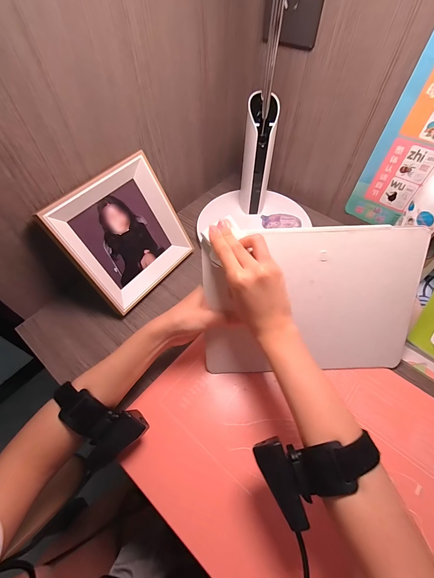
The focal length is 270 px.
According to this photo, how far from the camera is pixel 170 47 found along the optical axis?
392 millimetres

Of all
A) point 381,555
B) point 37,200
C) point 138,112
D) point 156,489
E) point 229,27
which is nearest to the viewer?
point 381,555

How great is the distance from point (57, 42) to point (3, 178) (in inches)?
6.03

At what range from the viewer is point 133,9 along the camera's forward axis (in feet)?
1.088

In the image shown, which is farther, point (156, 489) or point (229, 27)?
point (229, 27)

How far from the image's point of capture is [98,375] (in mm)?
289

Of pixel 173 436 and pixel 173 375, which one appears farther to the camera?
pixel 173 375

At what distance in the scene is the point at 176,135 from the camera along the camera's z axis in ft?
1.565

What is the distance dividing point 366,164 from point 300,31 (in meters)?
0.213

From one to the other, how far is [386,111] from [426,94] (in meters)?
0.047

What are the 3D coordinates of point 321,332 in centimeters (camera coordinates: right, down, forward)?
(13.9, 5.9, 36.0)

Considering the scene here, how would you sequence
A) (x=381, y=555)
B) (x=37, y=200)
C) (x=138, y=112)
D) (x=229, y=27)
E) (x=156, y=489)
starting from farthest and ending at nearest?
(x=229, y=27)
(x=138, y=112)
(x=37, y=200)
(x=156, y=489)
(x=381, y=555)

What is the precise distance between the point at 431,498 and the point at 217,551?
238 mm

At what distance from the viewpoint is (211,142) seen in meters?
0.548

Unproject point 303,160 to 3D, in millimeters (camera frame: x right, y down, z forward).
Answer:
(163, -239, 528)

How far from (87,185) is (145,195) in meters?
0.096

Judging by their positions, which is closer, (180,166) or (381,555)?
(381,555)

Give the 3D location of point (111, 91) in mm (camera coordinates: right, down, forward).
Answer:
(-136, -251, 357)

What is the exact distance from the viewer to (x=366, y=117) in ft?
1.395

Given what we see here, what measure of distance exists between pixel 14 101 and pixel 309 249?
35.7cm

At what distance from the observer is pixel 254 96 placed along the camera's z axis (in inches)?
16.77

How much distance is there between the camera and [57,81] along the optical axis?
1.011 ft

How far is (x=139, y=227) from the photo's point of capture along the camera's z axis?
437 mm
